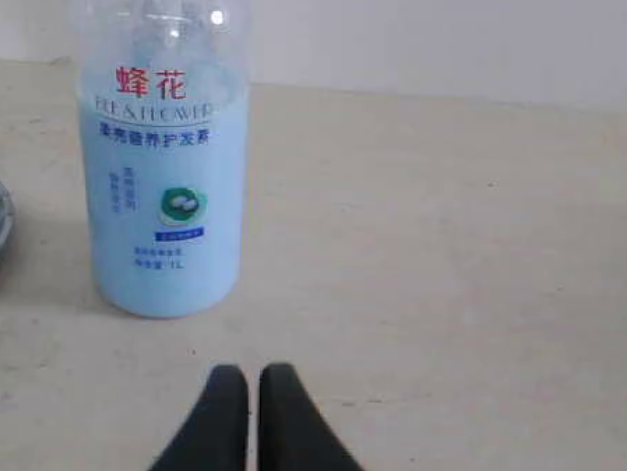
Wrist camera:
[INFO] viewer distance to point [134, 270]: 364 mm
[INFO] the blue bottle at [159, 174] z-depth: 328 mm
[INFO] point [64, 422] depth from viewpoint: 324 mm
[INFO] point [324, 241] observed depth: 468 mm
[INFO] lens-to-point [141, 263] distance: 361 mm
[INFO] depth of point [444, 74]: 669 mm
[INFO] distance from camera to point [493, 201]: 532 mm
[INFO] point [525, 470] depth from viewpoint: 331 mm
